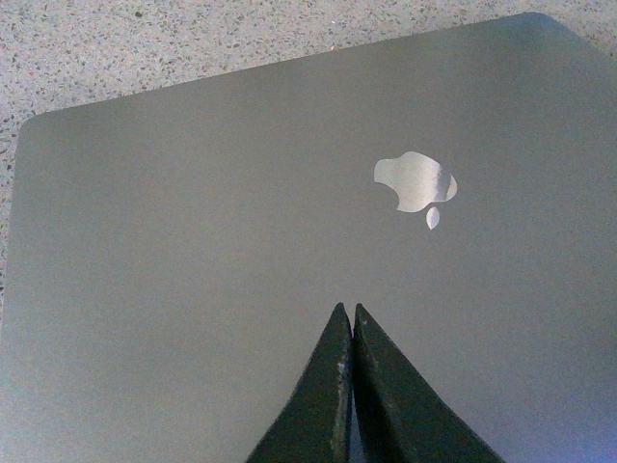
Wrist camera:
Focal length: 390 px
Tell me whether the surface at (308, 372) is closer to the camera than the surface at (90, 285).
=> yes
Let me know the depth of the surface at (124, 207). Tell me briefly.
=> Approximately 16.8 cm.
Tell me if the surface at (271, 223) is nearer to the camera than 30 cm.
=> yes
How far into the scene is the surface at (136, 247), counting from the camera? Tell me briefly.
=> 16.0 cm.
